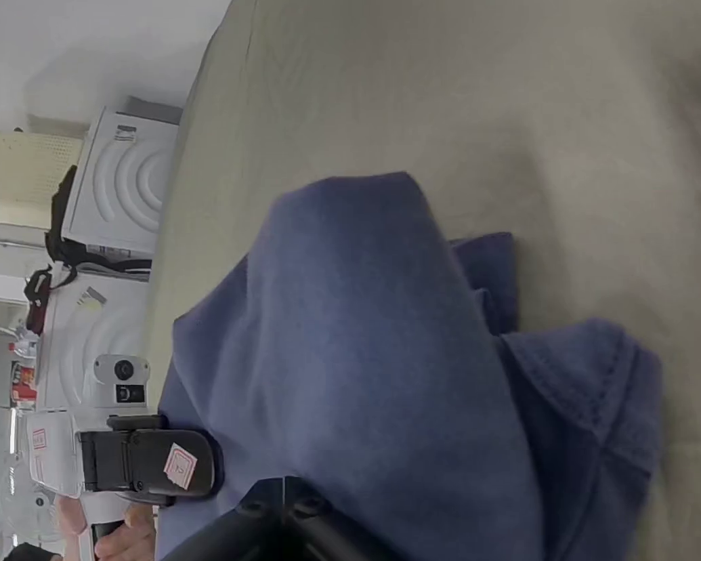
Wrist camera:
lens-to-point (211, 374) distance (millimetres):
147
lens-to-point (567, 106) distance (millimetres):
81
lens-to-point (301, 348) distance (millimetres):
101
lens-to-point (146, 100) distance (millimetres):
1327
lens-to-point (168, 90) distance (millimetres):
1290
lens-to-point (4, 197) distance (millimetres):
1079
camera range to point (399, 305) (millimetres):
88
